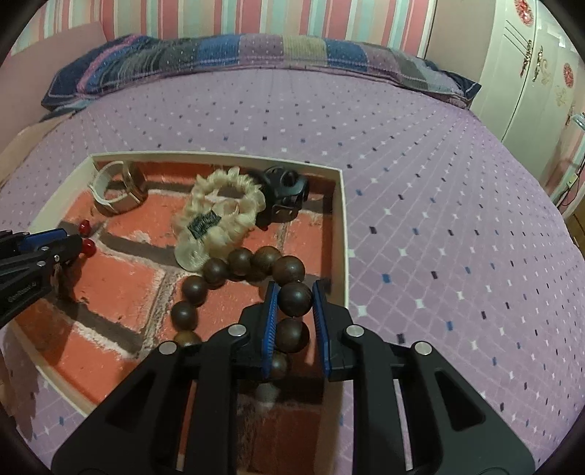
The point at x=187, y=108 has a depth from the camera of 14.4 inches.
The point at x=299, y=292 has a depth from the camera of 4.4 inches.
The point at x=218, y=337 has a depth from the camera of 2.8 inches.
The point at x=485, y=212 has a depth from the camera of 9.6 inches.
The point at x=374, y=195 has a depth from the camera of 9.3 inches.
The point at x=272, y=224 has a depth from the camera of 7.6 inches.
